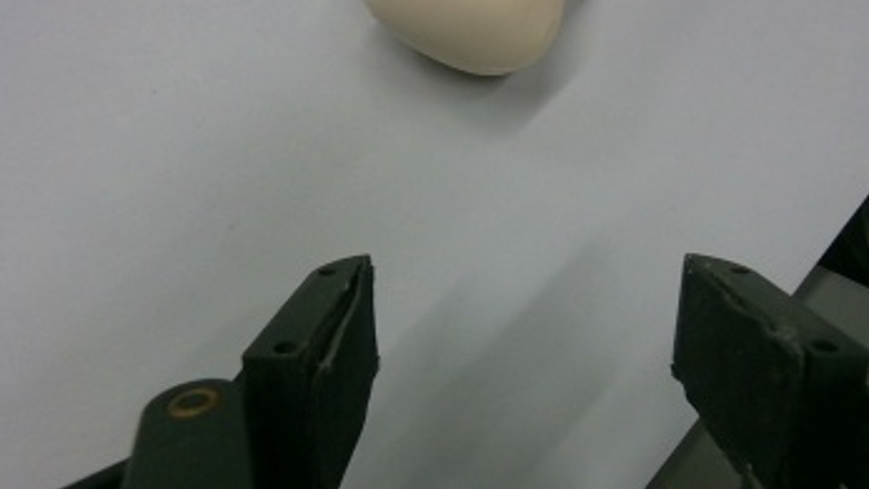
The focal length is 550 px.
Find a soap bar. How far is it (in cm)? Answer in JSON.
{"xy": [469, 6], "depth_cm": 12.1}
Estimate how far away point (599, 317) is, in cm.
12.9
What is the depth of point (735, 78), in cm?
14.8
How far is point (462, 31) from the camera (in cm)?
12.1
